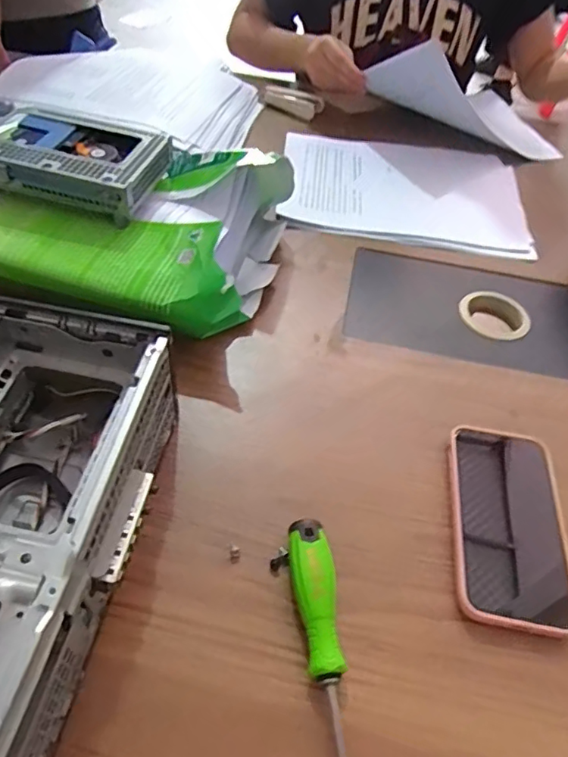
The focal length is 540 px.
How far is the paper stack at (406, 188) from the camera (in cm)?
67.7
